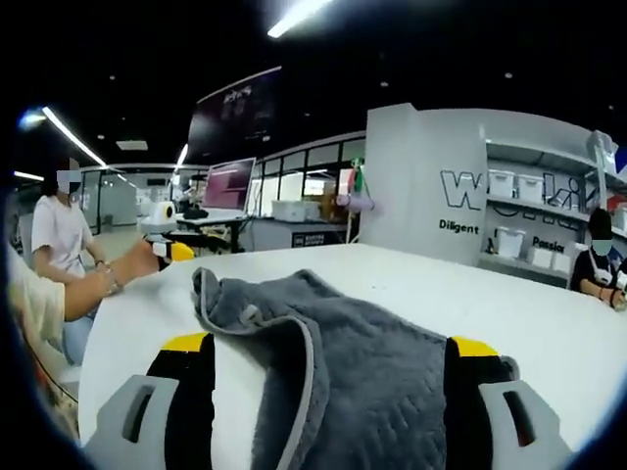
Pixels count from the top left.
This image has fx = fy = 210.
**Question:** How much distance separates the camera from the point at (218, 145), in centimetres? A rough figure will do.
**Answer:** 74 cm

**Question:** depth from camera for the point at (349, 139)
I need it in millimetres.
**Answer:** 3704 mm

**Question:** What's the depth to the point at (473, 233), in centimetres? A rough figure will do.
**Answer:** 203 cm

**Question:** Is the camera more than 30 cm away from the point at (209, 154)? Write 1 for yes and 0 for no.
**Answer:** 1

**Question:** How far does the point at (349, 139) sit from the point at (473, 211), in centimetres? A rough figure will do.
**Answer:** 273 cm

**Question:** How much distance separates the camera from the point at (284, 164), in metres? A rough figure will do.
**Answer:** 5.12 m

